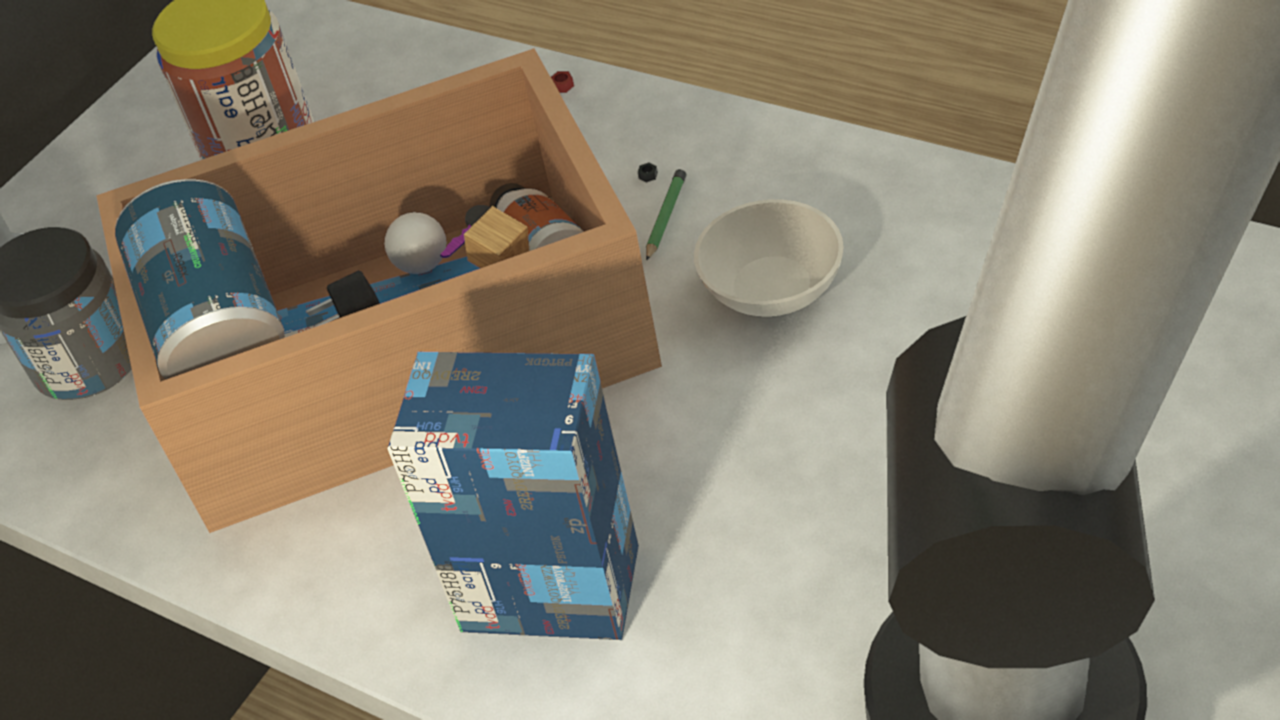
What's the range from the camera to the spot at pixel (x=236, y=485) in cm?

100.1

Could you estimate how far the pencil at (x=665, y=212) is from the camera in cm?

114.6

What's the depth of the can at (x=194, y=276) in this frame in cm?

94.4

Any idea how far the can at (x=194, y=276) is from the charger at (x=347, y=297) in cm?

11.2

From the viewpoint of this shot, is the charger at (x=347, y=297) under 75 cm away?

No

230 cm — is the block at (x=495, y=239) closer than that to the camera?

Yes

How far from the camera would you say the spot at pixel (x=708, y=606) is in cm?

93.4

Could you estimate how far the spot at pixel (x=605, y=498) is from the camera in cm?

87.8

